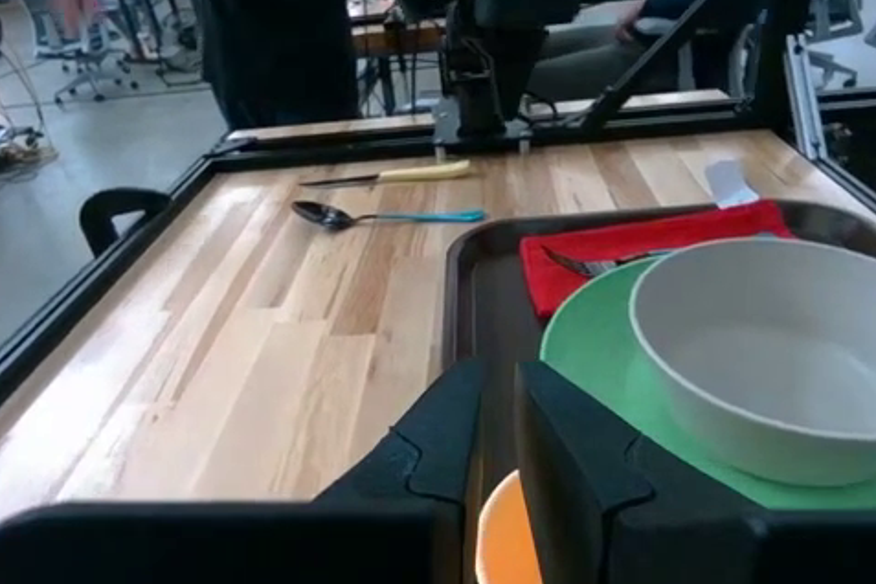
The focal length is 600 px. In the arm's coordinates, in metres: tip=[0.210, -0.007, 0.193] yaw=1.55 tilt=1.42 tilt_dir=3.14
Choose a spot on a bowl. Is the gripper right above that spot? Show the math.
Bowl: at (827, 362)
Where the gripper would land: below the image
Offset right in the image ≈ 0.209 m
Offset up in the image ≈ 0.213 m
Image right, in the arm's axes = (cos(yaw), sin(yaw)) = (cos(1.55), sin(1.55)) = (0.021, 1.000)
Image up, in the arm's axes = (-sin(yaw), cos(yaw)) = (-1.000, 0.021)
Move = offset right × image right + offset up × image up = 0.209 × (0.021, 1.000) + 0.213 × (-1.000, 0.021) = (-0.209, 0.213) m
Target = tip + move = (0.210, -0.007) + (-0.209, 0.213) = (0.001, 0.206) m
Length of the move = √((-0.209)² + 0.213²) = 0.298 m
Lined up (within 0.02 m)? 0.298 ≥ 0.02, so no
